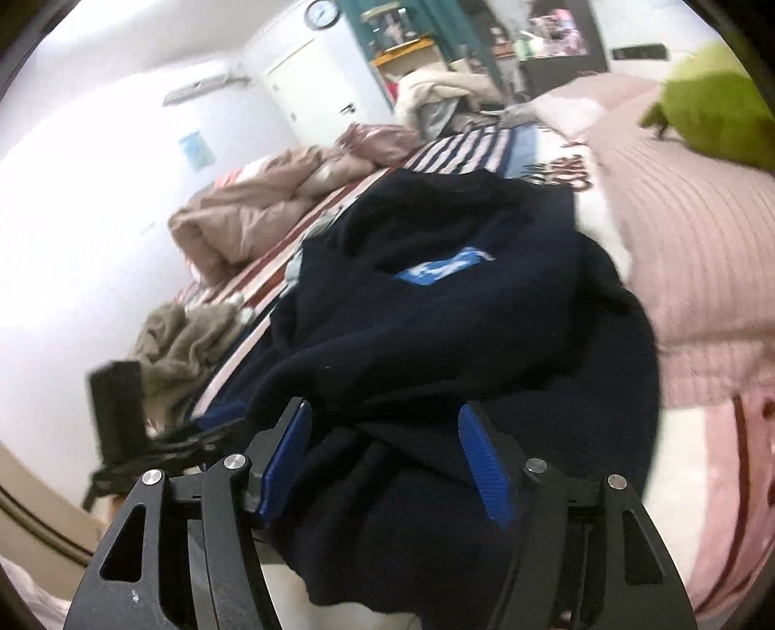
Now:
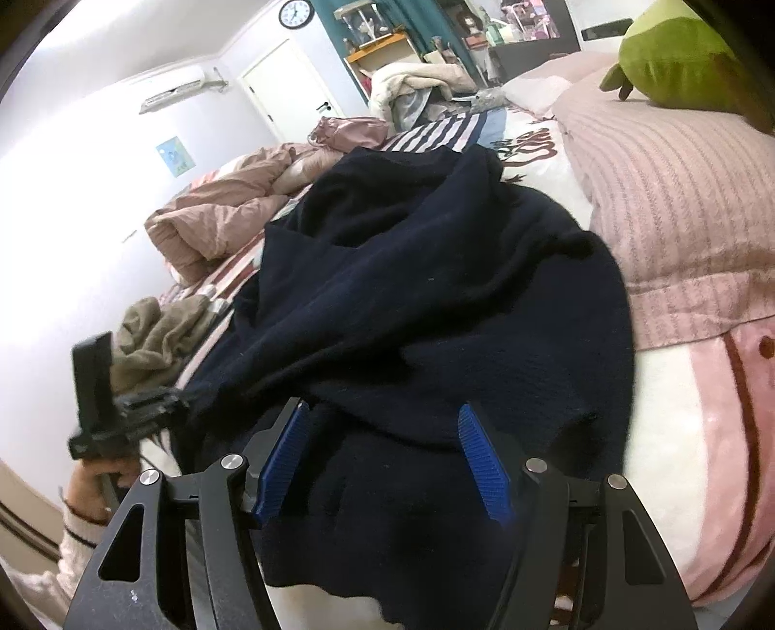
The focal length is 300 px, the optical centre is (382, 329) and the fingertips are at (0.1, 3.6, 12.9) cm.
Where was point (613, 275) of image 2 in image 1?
[646, 336]
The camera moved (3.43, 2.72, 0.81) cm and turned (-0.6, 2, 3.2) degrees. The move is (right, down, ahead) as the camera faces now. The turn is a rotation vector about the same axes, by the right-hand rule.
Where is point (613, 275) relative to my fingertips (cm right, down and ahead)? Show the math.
In image 1: (646, 336)
Lens distortion: too large to triangulate
Depth by eye ≈ 14.0 cm
Right of the camera ≈ 14.2 cm
Down from the camera ≈ -3.3 cm
Offset = (right, down, depth) − fingertips = (14.2, -3.3, 14.0) − (0.1, 3.6, 12.9) = (14.1, -6.9, 1.1) cm
Between the fingers? no
